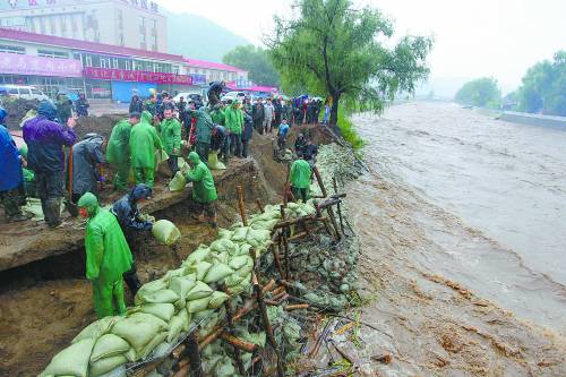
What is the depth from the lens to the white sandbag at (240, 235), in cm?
550.4
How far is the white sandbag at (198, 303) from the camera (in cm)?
377.7
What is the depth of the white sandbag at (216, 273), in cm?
427.0
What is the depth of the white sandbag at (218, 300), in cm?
390.6
